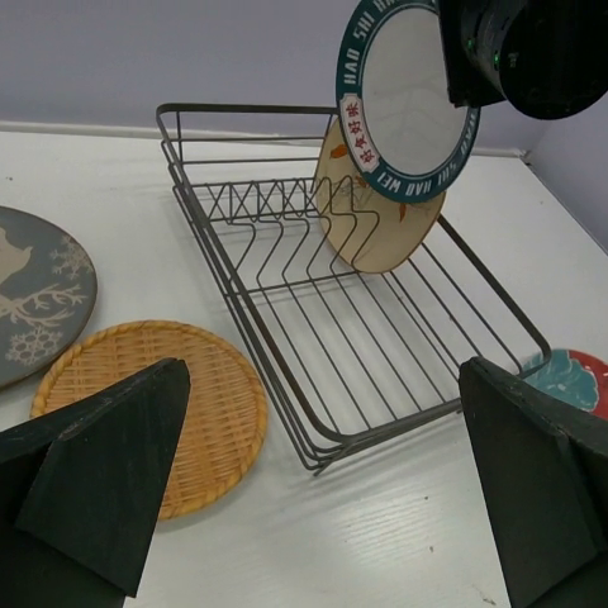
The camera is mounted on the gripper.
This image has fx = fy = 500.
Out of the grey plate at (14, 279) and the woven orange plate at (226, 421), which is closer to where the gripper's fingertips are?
woven orange plate

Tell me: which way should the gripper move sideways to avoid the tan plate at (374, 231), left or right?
left

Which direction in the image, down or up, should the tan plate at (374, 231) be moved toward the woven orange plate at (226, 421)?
down

